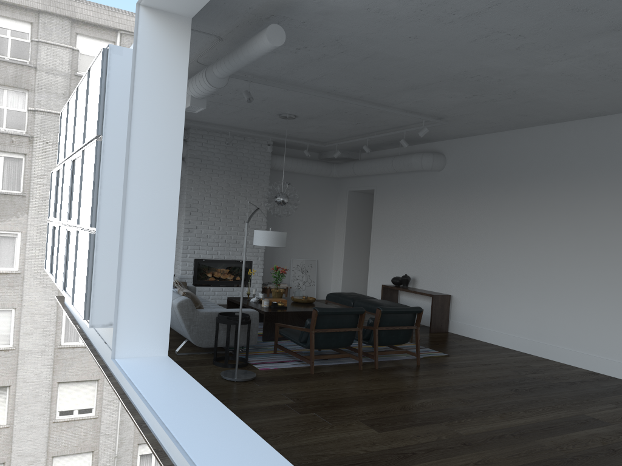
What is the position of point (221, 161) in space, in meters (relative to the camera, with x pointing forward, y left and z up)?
(10.09, 1.68, 1.34)

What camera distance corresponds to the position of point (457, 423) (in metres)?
4.45

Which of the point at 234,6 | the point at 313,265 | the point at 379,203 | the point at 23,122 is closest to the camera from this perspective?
the point at 234,6

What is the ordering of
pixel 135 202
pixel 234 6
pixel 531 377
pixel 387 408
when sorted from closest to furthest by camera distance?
pixel 135 202 < pixel 234 6 < pixel 387 408 < pixel 531 377

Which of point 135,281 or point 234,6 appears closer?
point 135,281

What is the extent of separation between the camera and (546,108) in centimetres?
666

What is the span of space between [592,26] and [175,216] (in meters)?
3.45

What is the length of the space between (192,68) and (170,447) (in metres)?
4.14

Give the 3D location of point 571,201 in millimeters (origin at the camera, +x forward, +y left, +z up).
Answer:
(7144, -3452, 415)

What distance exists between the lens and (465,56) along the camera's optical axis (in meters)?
5.01

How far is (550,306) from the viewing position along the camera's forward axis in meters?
7.32

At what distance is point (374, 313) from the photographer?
8220 millimetres

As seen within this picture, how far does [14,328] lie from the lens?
14.1 meters

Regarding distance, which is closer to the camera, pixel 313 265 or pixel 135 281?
pixel 135 281

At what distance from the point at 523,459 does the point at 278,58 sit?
4179 mm

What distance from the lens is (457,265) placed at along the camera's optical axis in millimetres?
8845

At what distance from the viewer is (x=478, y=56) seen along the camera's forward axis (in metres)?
4.99

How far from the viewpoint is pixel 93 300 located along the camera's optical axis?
4.47 metres

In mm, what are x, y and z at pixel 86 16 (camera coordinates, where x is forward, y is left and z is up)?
(14707, 6128, 5929)

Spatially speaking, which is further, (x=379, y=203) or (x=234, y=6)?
(x=379, y=203)

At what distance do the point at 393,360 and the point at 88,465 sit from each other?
12.3m

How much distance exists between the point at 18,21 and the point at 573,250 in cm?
1414

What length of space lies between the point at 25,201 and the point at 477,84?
12468mm
